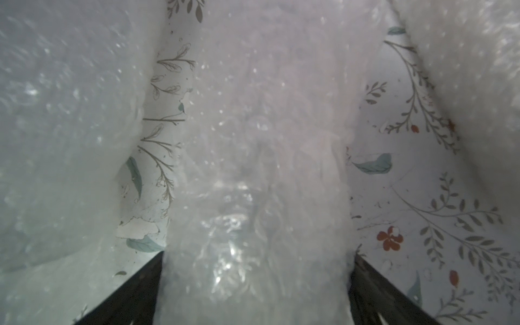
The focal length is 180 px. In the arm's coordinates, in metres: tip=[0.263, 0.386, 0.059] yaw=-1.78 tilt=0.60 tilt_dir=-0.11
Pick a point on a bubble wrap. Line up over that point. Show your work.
Bubble wrap: at (464, 35)
Spot straight below the gripper: (262, 240)
Error right in the picture ≈ 0.119 m
Error up in the picture ≈ 0.119 m
Picture right, in the arm's axes = (cos(yaw), sin(yaw)) = (cos(-1.78), sin(-1.78)) = (-0.208, -0.978)
Picture up, in the arm's axes = (-sin(yaw), cos(yaw)) = (0.978, -0.208)
Move = error right × picture right + error up × picture up = 0.119 × (-0.208, -0.978) + 0.119 × (0.978, -0.208) = (0.092, -0.141) m
New position = tip + move = (0.263, 0.386) + (0.092, -0.141) = (0.355, 0.245) m
Distance to move = √(0.092² + (-0.141)²) = 0.168 m
Lined up to begin with (within 0.02 m)? 0.168 ≥ 0.02, so no
